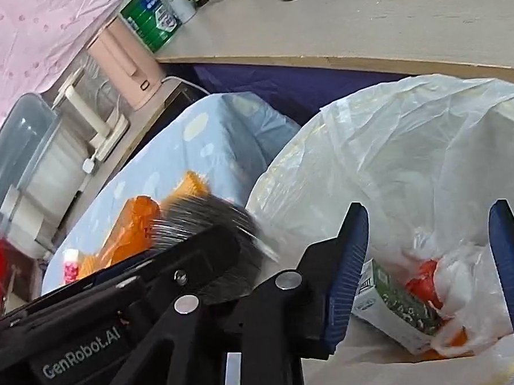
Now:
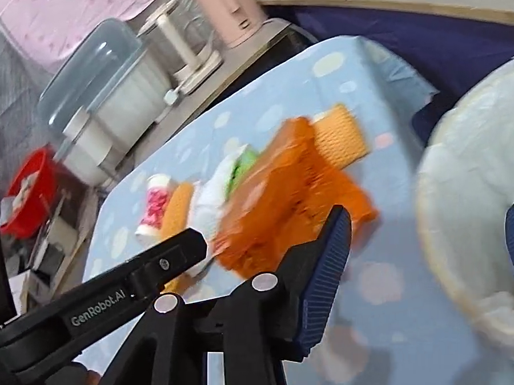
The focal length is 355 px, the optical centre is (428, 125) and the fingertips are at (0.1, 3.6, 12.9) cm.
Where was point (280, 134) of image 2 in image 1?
[123, 215]
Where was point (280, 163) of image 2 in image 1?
[123, 242]
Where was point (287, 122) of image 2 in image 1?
[128, 203]
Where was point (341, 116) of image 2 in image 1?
[191, 184]
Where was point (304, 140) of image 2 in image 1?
[142, 218]
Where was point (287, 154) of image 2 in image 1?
[128, 234]
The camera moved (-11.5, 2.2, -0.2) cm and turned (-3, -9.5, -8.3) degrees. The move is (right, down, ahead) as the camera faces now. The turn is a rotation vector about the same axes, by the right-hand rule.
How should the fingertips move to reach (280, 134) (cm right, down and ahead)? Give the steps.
Match in image 1: (123, 215)
Lens distortion: too large to triangulate
Depth ≈ 25.9 cm
Right of the camera ≈ -11.5 cm
Down from the camera ≈ 0.7 cm
From the fingertips = (right, down, depth) − fingertips = (-11.5, 0.7, 25.9) − (0.1, 3.6, 12.9) = (-11.6, -2.9, 13.0) cm
Between the fingers? no
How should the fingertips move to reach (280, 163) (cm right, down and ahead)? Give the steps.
Match in image 1: (123, 242)
Lens distortion: too large to triangulate
Depth ≈ 24.0 cm
Right of the camera ≈ -10.7 cm
Down from the camera ≈ 2.7 cm
From the fingertips = (right, down, depth) − fingertips = (-10.7, 2.7, 24.0) − (0.1, 3.6, 12.9) = (-10.8, -0.9, 11.1) cm
Between the fingers? no
